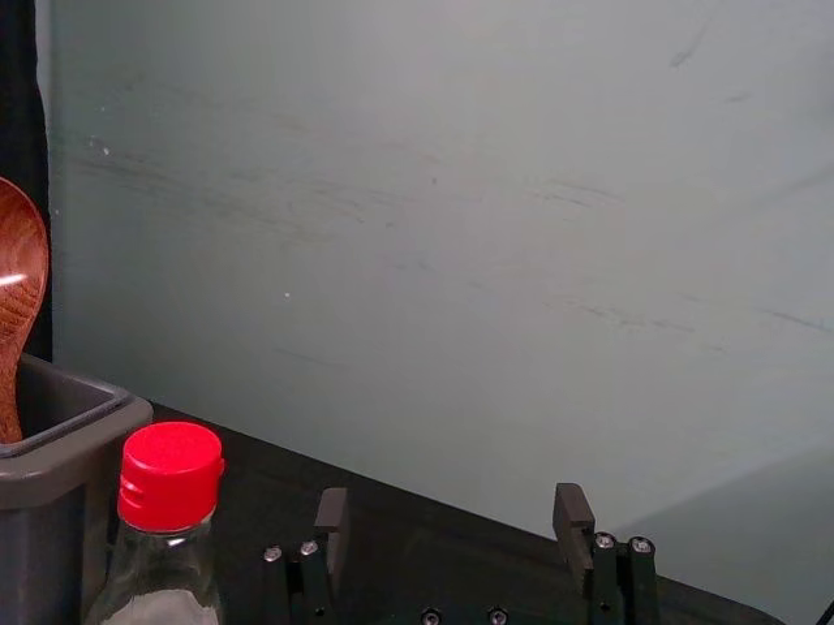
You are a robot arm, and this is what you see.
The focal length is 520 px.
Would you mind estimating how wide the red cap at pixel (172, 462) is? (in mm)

28 mm

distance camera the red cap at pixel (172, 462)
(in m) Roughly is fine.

0.15 m

